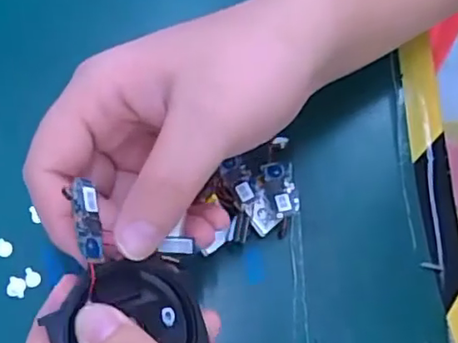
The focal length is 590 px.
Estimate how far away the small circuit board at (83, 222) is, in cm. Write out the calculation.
Edges: (78, 178), (96, 264)
Physical span ≈ 2.9 cm
Apparent span = √((96 - 78)² + (264 - 178)²) = 88 px
Depth = focal length · physical span / apparent span = 590 · 2.9 / 88 = 19.4 cm
